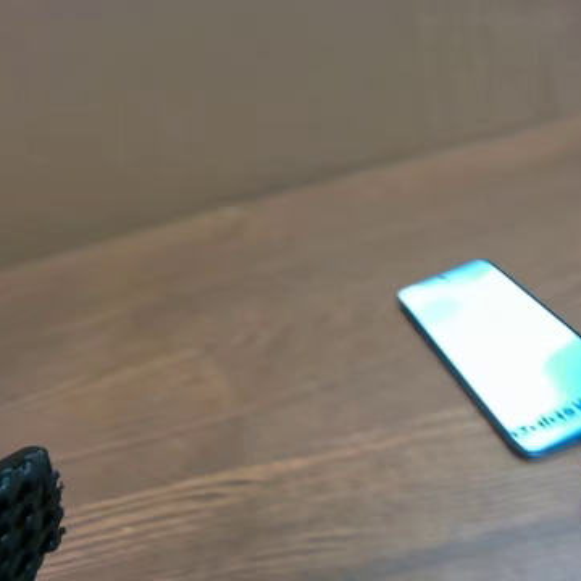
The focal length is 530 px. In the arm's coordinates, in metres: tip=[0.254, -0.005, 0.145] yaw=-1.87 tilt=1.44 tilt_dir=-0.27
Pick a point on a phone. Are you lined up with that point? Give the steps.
Phone: pixel (551, 389)
Where the gripper would land, going straight down: below the image
Gap right in the image ≈ 0.097 m
Gap up in the image ≈ 0.139 m
Image right, in the arm's axes = (cos(yaw), sin(yaw)) = (cos(-1.87), sin(-1.87)) = (-0.295, -0.956)
Image up, in the arm's axes = (-sin(yaw), cos(yaw)) = (0.956, -0.295)
Move = gap right * image right + gap up * image up = 0.097 * (-0.295, -0.956) + 0.139 * (0.956, -0.295) = (0.104, -0.134) m
Target = tip + move = (0.254, -0.005) + (0.104, -0.134) = (0.358, -0.139) m
Length of the move = sqrt(0.104^2 + (-0.134)^2) = 0.170 m
Lined up (within 0.02 m)? 0.170 >= 0.02, so no
